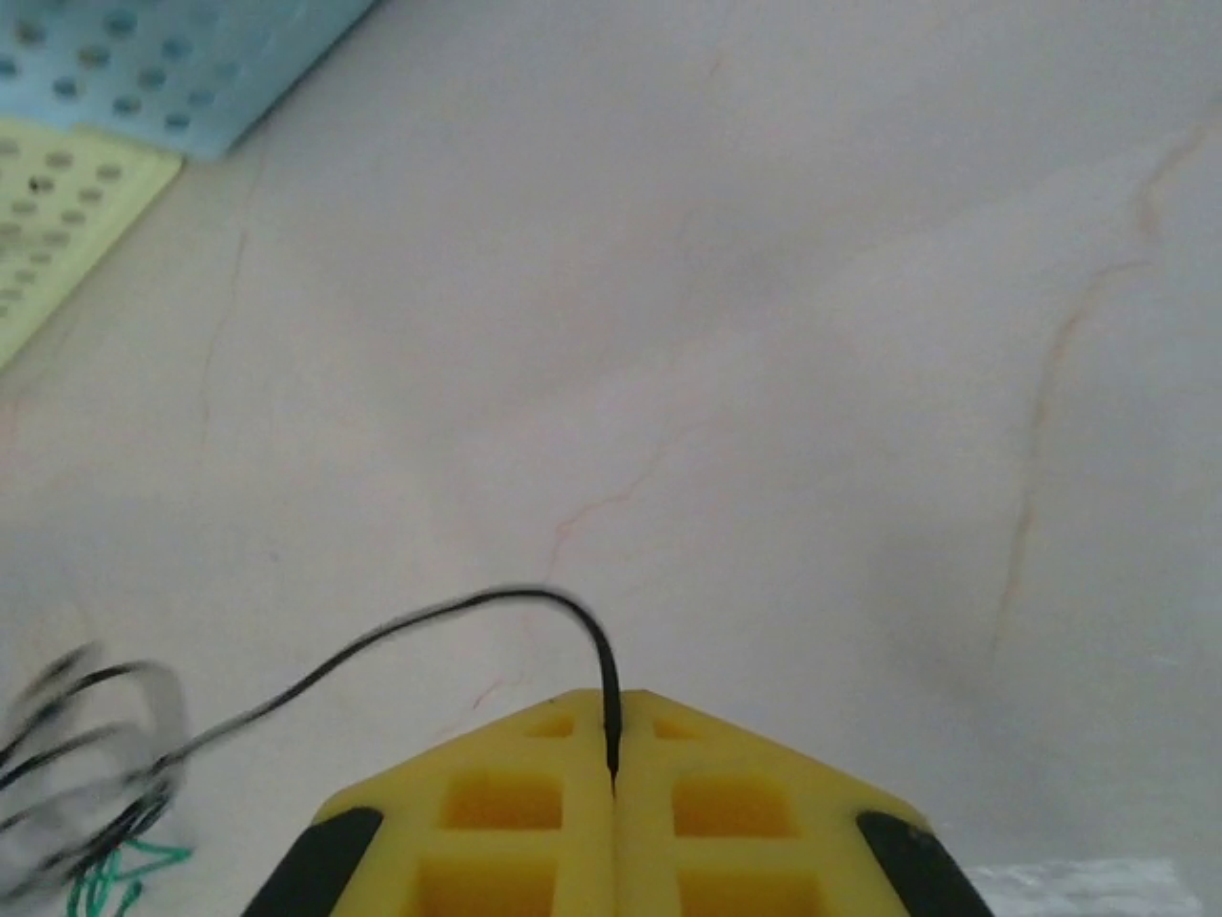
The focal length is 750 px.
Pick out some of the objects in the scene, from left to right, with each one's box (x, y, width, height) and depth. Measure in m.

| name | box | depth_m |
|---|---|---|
| blue plastic basket | [0, 0, 376, 159] | 0.221 |
| yellow plastic basket | [0, 118, 181, 249] | 0.267 |

